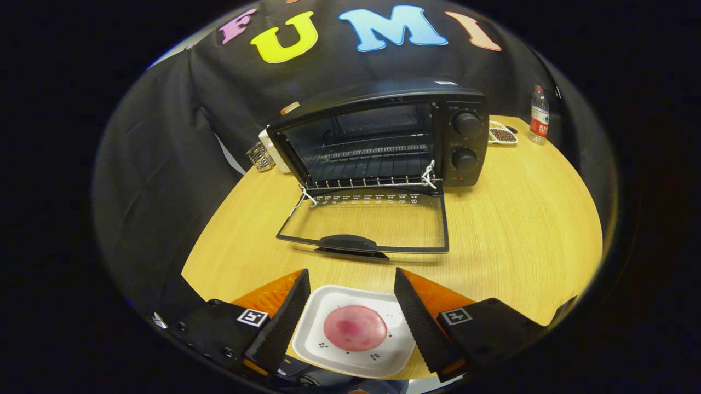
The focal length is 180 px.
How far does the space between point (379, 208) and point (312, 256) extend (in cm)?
14.2

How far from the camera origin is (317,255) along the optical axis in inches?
10.76

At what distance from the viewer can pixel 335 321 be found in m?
0.178

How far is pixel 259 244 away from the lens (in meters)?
0.328

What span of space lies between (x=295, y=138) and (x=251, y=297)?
0.288 metres

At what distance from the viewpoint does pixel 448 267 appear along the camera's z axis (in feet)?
0.653

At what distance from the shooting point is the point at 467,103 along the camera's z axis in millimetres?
147

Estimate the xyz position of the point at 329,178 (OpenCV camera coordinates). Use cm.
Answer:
(-4.8, -5.6, 33.6)

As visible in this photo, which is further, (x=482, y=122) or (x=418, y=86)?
(x=418, y=86)

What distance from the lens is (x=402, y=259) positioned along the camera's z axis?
0.229 m

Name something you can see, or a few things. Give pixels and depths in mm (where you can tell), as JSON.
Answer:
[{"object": "clear bottle", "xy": [540, 115]}, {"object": "small wire holder", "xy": [260, 155]}, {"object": "toaster oven door", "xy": [367, 224], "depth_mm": 282}, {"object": "wire rack", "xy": [372, 181]}, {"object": "food", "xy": [355, 326], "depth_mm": 166}, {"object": "wooden bench", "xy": [519, 235]}]

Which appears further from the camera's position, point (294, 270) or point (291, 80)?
point (291, 80)

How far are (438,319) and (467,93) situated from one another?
247 millimetres

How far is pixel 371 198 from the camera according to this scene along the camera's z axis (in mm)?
314

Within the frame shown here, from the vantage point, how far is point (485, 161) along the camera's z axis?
0.973 feet

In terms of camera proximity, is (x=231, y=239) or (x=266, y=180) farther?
(x=266, y=180)

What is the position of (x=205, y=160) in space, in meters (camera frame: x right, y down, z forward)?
(-0.719, -0.240, 0.609)

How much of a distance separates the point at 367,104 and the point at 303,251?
27.3 centimetres
